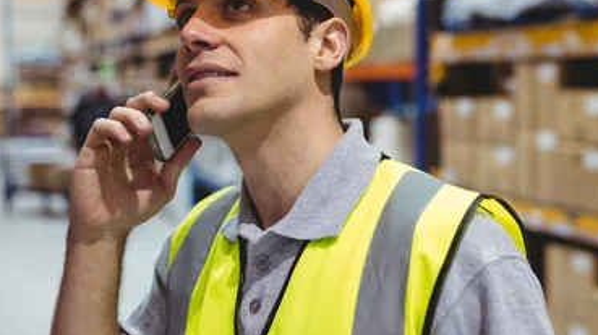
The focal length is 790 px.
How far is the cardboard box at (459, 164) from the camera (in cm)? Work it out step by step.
Edge pixels: (463, 140), (463, 186)
Actual span ≈ 22.9 cm
Span in the image = 186 - 140 = 46 px
Depth = focal length × actual span / span in the image = 790 × 22.9 / 46 = 393.3 cm
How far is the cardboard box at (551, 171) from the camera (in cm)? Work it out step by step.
Edge pixels: (551, 130), (549, 202)
Actual span ≈ 30.9 cm
Span in the image = √((551 - 549)² + (202 - 130)²) = 72 px
Depth = focal length × actual span / span in the image = 790 × 30.9 / 72 = 339.0 cm
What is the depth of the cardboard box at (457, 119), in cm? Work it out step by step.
Edge pixels: (458, 97), (458, 141)
Actual span ≈ 21.8 cm
Span in the image = 141 - 97 = 44 px
Depth = focal length × actual span / span in the image = 790 × 21.8 / 44 = 391.4 cm
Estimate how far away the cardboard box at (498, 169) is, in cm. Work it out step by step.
Edge pixels: (497, 144), (497, 193)
Actual span ≈ 22.8 cm
Span in the image = 193 - 144 = 49 px
Depth = focal length × actual span / span in the image = 790 × 22.8 / 49 = 367.6 cm
